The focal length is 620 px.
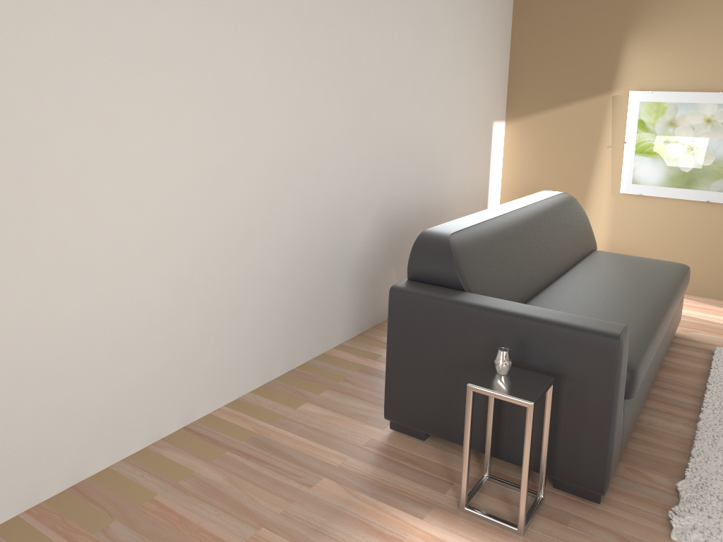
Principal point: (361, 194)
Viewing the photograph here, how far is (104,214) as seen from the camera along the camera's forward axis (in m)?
2.22

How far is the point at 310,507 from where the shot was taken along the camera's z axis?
7.09 feet

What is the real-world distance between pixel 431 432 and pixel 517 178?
3360 millimetres

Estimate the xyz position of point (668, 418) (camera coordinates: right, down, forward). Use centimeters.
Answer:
(142, 104, 288)

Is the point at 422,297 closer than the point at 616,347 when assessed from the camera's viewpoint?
No

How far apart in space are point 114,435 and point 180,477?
0.30m

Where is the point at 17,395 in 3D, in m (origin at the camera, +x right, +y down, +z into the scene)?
(-1.12, 0.66, 2.02)

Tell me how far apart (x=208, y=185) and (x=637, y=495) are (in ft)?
6.71

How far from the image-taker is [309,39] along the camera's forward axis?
10.1 feet

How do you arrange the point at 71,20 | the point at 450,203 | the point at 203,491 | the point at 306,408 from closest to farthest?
the point at 71,20, the point at 203,491, the point at 306,408, the point at 450,203

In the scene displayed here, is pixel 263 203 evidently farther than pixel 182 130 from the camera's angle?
Yes

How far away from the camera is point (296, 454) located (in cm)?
248

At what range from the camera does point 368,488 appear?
89.6 inches

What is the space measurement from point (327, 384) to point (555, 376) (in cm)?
127

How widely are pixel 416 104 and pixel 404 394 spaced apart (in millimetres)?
2083

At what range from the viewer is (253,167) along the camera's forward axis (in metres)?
2.84

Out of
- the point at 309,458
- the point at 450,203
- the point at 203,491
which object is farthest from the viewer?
the point at 450,203

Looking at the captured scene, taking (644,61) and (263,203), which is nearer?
(263,203)

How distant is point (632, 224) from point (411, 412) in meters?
3.22

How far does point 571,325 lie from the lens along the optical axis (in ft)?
7.17

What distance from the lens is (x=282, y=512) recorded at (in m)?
2.13

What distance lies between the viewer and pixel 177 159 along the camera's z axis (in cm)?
247

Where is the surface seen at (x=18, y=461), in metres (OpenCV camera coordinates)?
(-1.13, 0.88, 2.05)
